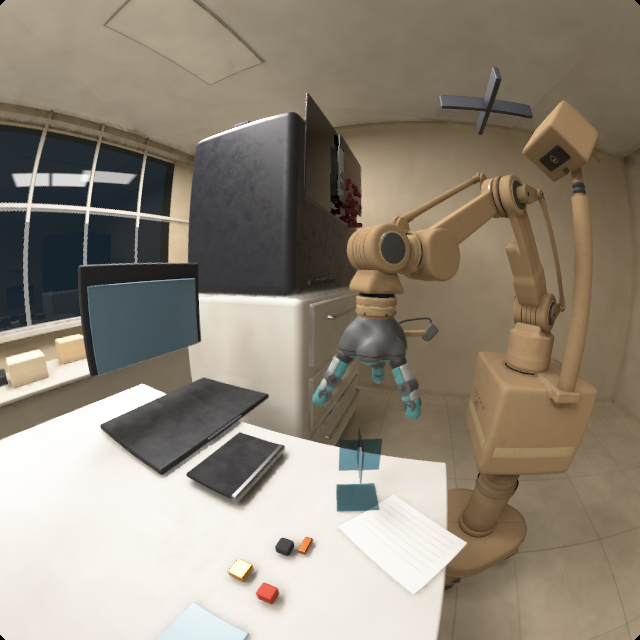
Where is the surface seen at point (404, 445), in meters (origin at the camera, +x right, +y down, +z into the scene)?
(0.632, 0.939, 1.808)

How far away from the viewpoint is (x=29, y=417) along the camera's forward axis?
631 millimetres

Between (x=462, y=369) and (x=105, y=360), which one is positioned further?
(x=462, y=369)

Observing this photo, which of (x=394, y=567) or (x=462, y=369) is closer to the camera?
(x=394, y=567)

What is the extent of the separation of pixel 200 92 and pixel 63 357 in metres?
2.421

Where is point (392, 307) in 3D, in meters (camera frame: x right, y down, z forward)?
(0.101, -0.017, 0.368)

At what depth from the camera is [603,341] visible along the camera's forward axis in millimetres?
1820

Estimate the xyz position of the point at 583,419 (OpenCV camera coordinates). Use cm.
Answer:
(72.9, 27.5, 45.5)

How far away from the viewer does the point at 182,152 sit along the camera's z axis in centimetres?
287.9

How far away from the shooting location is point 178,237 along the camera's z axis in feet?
10.327

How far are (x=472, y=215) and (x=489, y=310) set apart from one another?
2324 millimetres

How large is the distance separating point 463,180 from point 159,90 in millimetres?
3052

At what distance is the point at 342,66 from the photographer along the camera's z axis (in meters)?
1.491

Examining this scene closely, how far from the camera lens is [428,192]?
2.367 meters

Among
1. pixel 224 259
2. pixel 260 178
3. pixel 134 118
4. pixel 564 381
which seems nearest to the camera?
pixel 564 381

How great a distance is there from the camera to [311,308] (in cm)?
117.6

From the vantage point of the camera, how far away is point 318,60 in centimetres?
142.2

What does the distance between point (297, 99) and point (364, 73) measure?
73.8cm

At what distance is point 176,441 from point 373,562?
563 millimetres

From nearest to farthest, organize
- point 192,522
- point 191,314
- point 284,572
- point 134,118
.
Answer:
1. point 284,572
2. point 192,522
3. point 191,314
4. point 134,118

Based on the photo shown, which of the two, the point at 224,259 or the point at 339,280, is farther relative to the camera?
the point at 339,280

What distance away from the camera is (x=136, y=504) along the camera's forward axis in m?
0.380

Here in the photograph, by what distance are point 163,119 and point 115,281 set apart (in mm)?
2674
